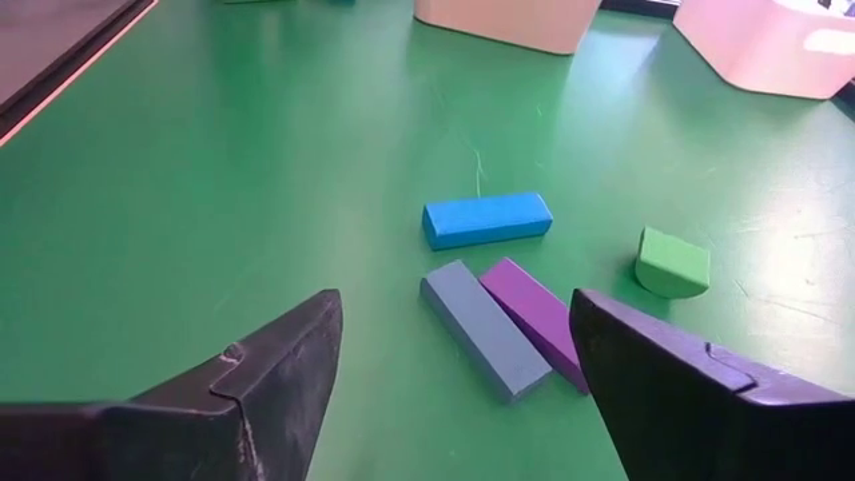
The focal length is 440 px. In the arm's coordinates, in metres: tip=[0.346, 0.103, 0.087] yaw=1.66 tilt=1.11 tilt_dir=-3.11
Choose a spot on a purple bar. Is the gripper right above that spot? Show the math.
Purple bar: pixel (535, 321)
Where the gripper would land: (428, 445)
Gap right in the picture ≈ 0.051 m
Gap up in the picture ≈ 0.054 m
Picture right, in the arm's axes = (cos(yaw), sin(yaw)) = (cos(1.66), sin(1.66)) = (-0.089, 0.996)
Picture up, in the arm's axes = (-sin(yaw), cos(yaw)) = (-0.996, -0.089)
Move = gap right * picture right + gap up * picture up = 0.051 * (-0.089, 0.996) + 0.054 * (-0.996, -0.089) = (-0.058, 0.046) m
New position = tip + move = (0.346, 0.103) + (-0.058, 0.046) = (0.288, 0.149) m
Length of the move = sqrt((-0.058)^2 + 0.046^2) = 0.074 m
Lined up (within 0.02 m)? 0.074 >= 0.02, so no
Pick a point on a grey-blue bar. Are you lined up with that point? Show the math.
Grey-blue bar: pixel (484, 330)
Where the gripper would land: (428, 445)
Gap right in the picture ≈ 0.025 m
Gap up in the picture ≈ 0.048 m
Picture right, in the arm's axes = (cos(yaw), sin(yaw)) = (cos(1.66), sin(1.66)) = (-0.089, 0.996)
Picture up, in the arm's axes = (-sin(yaw), cos(yaw)) = (-0.996, -0.089)
Move = gap right * picture right + gap up * picture up = 0.025 * (-0.089, 0.996) + 0.048 * (-0.996, -0.089) = (-0.050, 0.021) m
New position = tip + move = (0.346, 0.103) + (-0.050, 0.021) = (0.296, 0.124) m
Length of the move = sqrt((-0.050)^2 + 0.021^2) = 0.054 m
Lined up (within 0.02 m)? 0.054 >= 0.02, so no
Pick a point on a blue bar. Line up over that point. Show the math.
Blue bar: pixel (488, 218)
Where the gripper would land: (428, 445)
Gap right in the picture ≈ 0.034 m
Gap up in the picture ≈ 0.122 m
Picture right, in the arm's axes = (cos(yaw), sin(yaw)) = (cos(1.66), sin(1.66)) = (-0.089, 0.996)
Picture up, in the arm's axes = (-sin(yaw), cos(yaw)) = (-0.996, -0.089)
Move = gap right * picture right + gap up * picture up = 0.034 * (-0.089, 0.996) + 0.122 * (-0.996, -0.089) = (-0.125, 0.023) m
New position = tip + move = (0.346, 0.103) + (-0.125, 0.023) = (0.221, 0.126) m
Length of the move = sqrt((-0.125)^2 + 0.023^2) = 0.127 m
Already lined up (within 0.02 m)? 0.127 >= 0.02, so no
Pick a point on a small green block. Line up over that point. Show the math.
Small green block: pixel (672, 262)
Where the gripper would land: (428, 445)
Gap right in the picture ≈ 0.135 m
Gap up in the picture ≈ 0.093 m
Picture right, in the arm's axes = (cos(yaw), sin(yaw)) = (cos(1.66), sin(1.66)) = (-0.089, 0.996)
Picture up, in the arm's axes = (-sin(yaw), cos(yaw)) = (-0.996, -0.089)
Move = gap right * picture right + gap up * picture up = 0.135 * (-0.089, 0.996) + 0.093 * (-0.996, -0.089) = (-0.105, 0.126) m
New position = tip + move = (0.346, 0.103) + (-0.105, 0.126) = (0.241, 0.229) m
Length of the move = sqrt((-0.105)^2 + 0.126^2) = 0.164 m
Already lined up (within 0.02 m)? 0.164 >= 0.02, so no
